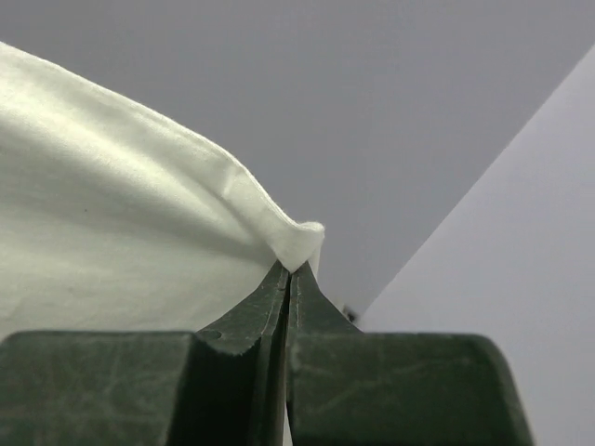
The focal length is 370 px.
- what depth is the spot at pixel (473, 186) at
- ~65.5 cm
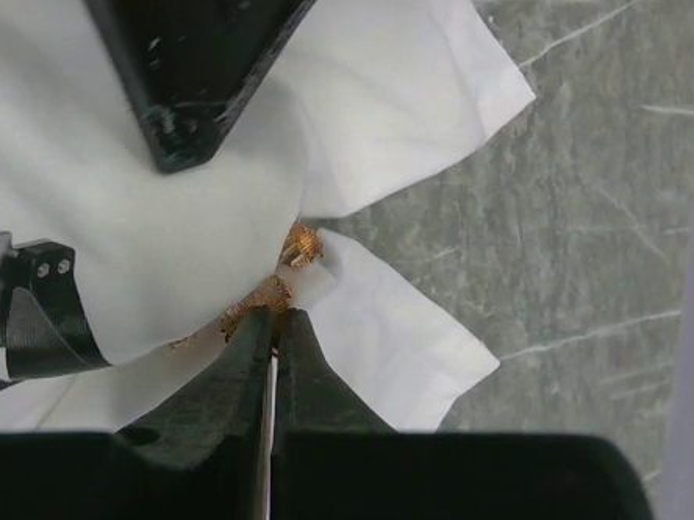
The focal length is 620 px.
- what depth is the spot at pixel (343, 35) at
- ~23.1 cm
